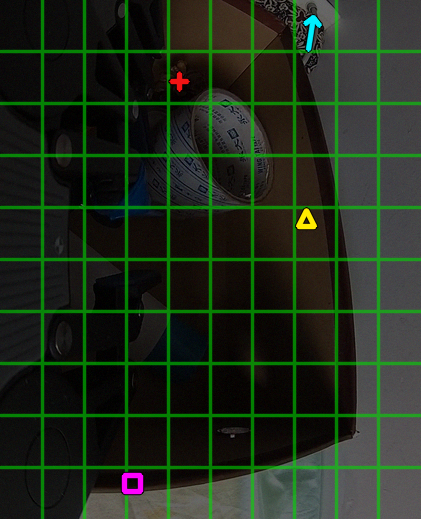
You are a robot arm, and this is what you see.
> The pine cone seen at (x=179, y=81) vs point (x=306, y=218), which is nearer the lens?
point (x=306, y=218)
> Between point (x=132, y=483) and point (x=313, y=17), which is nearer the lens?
point (x=132, y=483)
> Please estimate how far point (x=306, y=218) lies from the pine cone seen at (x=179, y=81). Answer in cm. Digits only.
15.8
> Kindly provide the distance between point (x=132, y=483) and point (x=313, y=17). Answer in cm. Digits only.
40.9
